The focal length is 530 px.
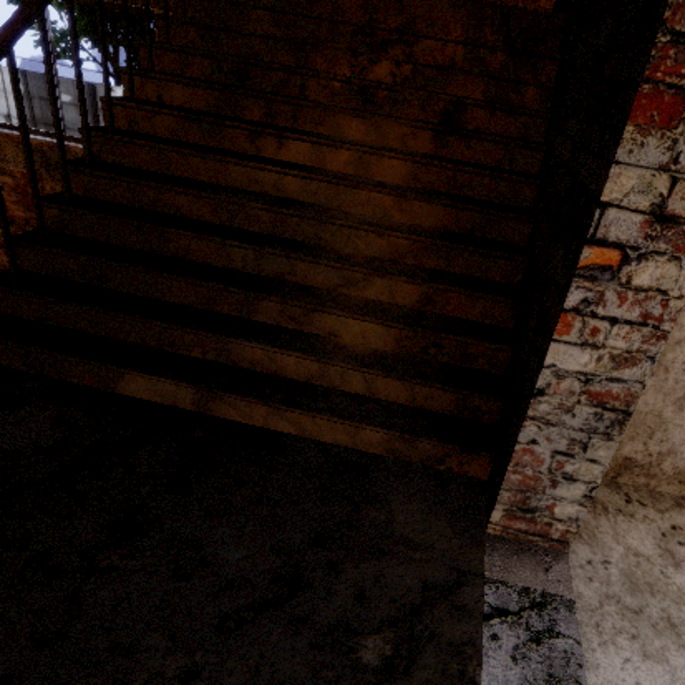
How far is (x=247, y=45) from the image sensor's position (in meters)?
3.41

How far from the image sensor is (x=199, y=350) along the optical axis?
245cm

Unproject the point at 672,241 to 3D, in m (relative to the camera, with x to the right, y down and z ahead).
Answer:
(0.84, -0.25, 1.31)

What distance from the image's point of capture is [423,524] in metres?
1.85

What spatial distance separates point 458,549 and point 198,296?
5.33ft

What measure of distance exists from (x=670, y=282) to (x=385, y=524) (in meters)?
1.18

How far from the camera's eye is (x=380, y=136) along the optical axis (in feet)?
9.93

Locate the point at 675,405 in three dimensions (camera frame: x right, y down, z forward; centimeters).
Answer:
(133, 25, 199)

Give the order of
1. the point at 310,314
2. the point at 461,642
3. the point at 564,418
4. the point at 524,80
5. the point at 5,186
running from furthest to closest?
the point at 5,186 > the point at 524,80 > the point at 310,314 > the point at 564,418 > the point at 461,642

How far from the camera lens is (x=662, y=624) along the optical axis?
1556 millimetres

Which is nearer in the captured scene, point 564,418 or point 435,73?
point 564,418

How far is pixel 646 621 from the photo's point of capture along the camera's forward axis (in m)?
1.56

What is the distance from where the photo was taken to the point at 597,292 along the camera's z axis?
4.61 feet

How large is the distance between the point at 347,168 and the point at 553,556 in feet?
7.12

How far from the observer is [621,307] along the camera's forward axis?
140cm

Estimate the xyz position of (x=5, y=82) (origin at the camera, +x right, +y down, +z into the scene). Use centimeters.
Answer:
(-1353, -1044, 2407)

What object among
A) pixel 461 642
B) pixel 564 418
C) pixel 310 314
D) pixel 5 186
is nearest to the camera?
pixel 461 642

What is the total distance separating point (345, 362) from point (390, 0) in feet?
8.21

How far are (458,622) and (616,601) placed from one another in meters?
0.58

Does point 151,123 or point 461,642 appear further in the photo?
point 151,123

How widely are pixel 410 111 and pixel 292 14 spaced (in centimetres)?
102

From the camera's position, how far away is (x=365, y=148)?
2.86 m

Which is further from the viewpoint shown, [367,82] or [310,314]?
[367,82]
